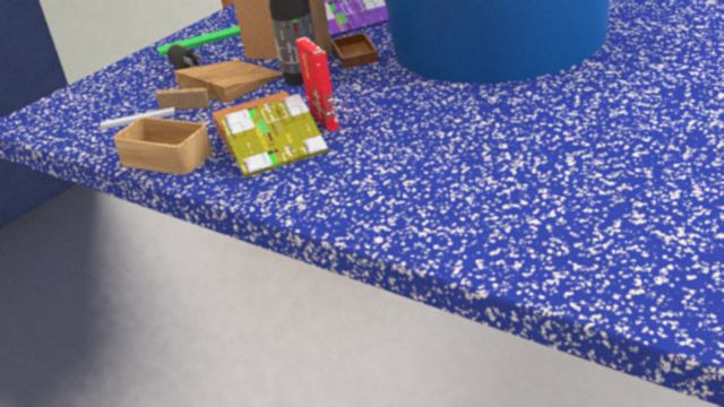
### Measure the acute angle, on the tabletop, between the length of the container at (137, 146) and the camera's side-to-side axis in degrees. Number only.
27

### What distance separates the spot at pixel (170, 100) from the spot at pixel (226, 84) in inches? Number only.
2.5

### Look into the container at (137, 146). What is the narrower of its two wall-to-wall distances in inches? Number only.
1.7

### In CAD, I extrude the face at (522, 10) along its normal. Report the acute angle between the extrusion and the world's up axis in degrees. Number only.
89

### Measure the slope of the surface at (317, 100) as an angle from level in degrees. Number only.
89

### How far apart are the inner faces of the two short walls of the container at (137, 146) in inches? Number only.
3.1

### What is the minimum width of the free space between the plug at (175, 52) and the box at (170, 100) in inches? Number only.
3.0

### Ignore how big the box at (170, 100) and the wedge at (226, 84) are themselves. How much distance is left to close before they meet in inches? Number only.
0.5

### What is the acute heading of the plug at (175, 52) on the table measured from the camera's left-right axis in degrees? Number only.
52

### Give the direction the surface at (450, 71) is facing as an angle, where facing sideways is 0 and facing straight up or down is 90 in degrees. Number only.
4

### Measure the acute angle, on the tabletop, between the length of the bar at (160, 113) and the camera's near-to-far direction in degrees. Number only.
85

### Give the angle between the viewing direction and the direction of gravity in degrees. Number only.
59

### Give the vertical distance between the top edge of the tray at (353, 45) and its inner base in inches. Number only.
0.4

